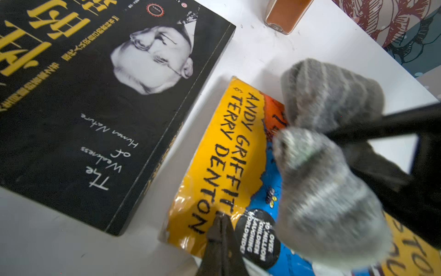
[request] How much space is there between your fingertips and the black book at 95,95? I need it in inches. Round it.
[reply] 4 inches
